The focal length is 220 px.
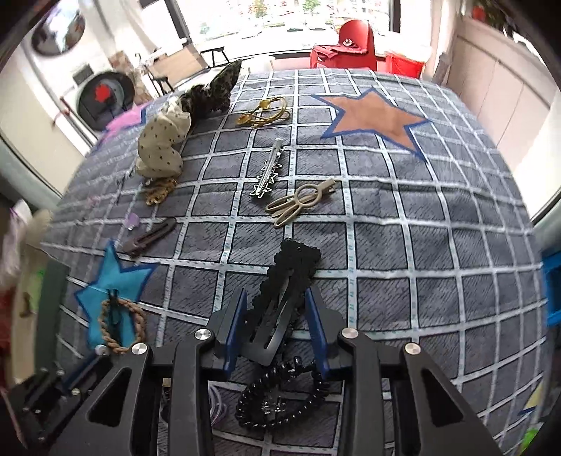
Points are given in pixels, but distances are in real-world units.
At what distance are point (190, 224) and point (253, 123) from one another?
0.13 m

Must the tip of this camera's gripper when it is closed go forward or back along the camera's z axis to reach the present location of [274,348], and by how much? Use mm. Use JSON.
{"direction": "back", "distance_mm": 21}

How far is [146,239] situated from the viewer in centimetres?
16.8

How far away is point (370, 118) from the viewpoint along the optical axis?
19.4cm

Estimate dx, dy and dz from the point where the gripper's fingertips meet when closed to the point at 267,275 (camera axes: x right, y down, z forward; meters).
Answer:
(-0.005, -0.015, 0.001)

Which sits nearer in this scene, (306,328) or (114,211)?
(306,328)

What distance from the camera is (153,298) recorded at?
0.475 ft

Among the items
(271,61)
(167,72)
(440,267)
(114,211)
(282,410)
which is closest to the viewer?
(282,410)

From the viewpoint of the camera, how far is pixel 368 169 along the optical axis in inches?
6.41

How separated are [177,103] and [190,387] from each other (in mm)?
249

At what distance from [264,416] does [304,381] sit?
0.109ft

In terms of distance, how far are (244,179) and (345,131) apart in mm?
113

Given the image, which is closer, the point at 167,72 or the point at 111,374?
the point at 111,374

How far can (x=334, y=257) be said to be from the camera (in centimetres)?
13.6

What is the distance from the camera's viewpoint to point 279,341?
0.360ft

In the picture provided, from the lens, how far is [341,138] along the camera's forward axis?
0.604 ft

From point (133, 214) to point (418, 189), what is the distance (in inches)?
10.68

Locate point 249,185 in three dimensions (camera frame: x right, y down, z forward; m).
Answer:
(-0.021, -0.046, 0.175)

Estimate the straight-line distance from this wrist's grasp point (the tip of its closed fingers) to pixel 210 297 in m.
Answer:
0.04

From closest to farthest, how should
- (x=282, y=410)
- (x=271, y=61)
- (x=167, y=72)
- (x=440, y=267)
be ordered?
(x=282, y=410), (x=440, y=267), (x=167, y=72), (x=271, y=61)

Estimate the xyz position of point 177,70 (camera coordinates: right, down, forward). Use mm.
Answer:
(-661, -1160, 1025)

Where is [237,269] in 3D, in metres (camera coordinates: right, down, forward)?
(-0.025, 0.020, 0.144)

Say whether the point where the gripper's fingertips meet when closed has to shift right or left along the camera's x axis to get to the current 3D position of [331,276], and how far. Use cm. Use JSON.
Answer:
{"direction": "right", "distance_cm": 3.5}

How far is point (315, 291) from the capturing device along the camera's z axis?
110 millimetres

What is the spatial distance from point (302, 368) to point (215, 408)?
6.5 centimetres

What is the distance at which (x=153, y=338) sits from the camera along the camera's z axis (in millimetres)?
130

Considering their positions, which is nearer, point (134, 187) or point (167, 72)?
point (134, 187)
